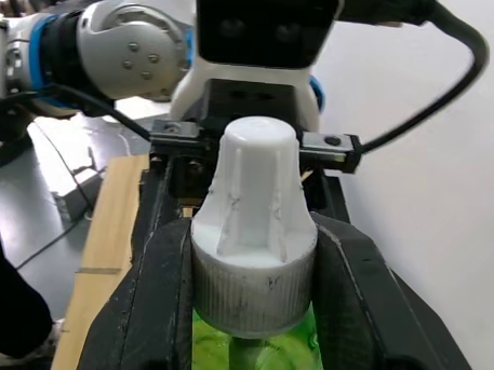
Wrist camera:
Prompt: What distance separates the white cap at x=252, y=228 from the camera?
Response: Around 8.2 centimetres.

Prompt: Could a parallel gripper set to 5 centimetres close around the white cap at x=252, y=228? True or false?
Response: True.

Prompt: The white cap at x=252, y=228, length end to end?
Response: Around 4.6 centimetres.

